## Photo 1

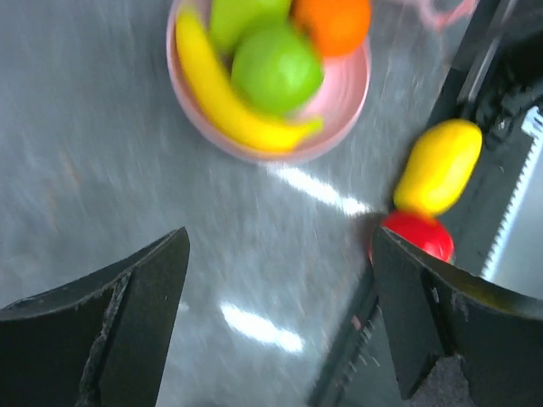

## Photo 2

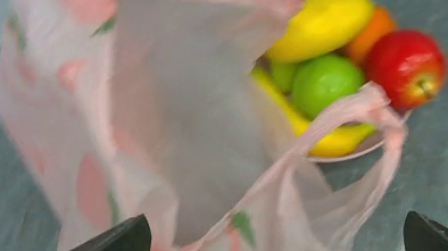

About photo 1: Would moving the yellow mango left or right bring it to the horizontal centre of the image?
Left
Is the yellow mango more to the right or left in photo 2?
Right
